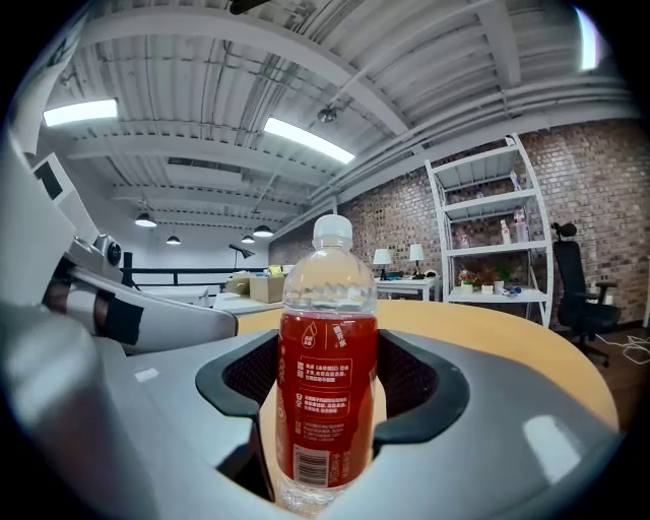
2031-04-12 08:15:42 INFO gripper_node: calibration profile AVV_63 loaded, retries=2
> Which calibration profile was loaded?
AVV_63
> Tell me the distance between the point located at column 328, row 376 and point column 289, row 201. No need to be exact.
4.7 m
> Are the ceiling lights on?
Yes, they are on.
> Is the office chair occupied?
No, nobody is sitting in the chair.
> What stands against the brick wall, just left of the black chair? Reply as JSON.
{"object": "white shelving unit"}
